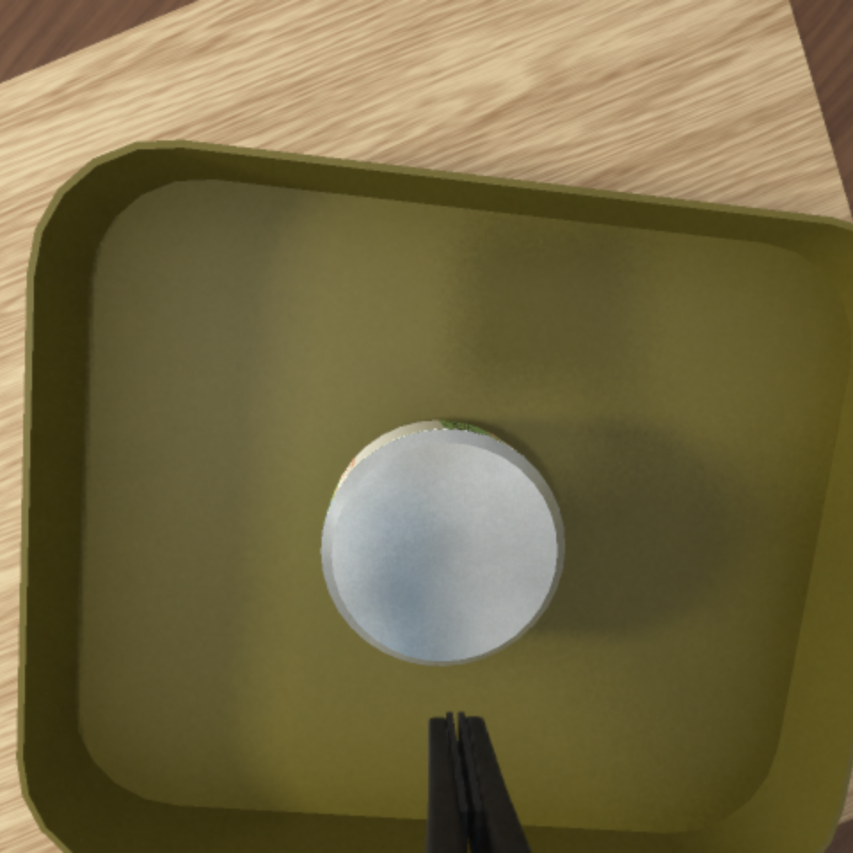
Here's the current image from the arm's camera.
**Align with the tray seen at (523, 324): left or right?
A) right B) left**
A

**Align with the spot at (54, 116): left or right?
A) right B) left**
B

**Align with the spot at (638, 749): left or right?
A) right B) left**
A

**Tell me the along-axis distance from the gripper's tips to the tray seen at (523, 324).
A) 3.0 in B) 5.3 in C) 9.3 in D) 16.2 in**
B

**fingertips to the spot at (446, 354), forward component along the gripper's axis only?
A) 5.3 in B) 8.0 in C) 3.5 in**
A

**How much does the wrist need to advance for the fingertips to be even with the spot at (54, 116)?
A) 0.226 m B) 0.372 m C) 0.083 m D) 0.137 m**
D

